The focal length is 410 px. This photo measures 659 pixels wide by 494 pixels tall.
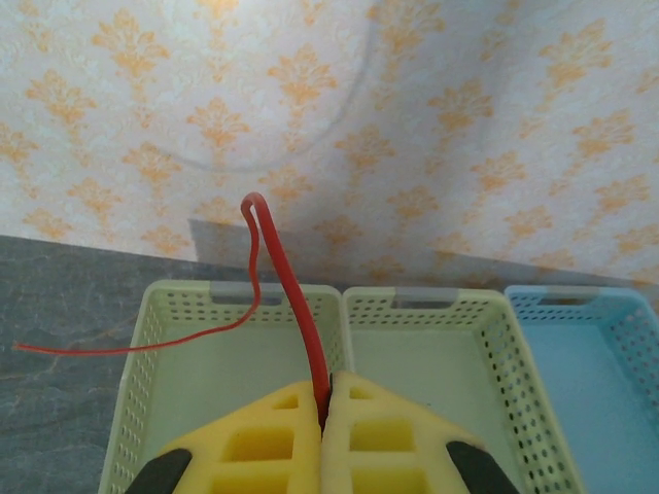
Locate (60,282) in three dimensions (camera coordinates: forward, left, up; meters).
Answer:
(0.493, 0.324, -0.042)

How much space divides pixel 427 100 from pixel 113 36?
0.872ft

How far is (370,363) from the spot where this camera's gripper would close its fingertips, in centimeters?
41.6

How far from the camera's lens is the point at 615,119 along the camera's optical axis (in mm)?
365

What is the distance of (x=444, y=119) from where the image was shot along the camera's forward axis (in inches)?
14.63

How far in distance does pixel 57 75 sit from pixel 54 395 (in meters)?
0.314

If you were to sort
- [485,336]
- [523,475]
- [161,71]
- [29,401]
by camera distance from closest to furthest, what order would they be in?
[161,71] → [29,401] → [523,475] → [485,336]

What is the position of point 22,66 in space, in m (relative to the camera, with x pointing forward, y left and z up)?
(0.344, 0.259, 0.156)

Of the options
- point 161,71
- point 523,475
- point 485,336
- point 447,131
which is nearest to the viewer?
point 161,71

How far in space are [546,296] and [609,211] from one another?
0.127 metres

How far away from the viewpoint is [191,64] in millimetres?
338

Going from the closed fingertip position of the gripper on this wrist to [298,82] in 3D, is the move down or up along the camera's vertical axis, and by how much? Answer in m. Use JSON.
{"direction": "up", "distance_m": 0.177}

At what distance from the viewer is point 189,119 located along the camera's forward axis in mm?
380

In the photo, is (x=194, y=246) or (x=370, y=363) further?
(x=194, y=246)

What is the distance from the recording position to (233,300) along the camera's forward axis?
45.8cm

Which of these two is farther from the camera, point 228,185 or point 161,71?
point 228,185

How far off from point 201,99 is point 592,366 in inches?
23.32

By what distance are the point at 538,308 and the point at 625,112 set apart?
27.1 cm

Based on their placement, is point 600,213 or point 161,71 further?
point 600,213

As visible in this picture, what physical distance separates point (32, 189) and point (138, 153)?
5.98 inches

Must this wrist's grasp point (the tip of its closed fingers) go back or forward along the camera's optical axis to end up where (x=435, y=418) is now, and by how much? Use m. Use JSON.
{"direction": "back", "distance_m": 0.023}

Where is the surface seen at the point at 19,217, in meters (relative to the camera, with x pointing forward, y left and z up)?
(0.493, 0.376, 0.037)

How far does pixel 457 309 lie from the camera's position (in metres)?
0.502

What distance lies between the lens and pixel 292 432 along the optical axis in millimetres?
69

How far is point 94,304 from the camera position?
0.483 metres

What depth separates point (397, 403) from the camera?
7.6cm

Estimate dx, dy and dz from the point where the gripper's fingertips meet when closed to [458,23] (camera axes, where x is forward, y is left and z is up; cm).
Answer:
(21.2, -10.1, 20.6)
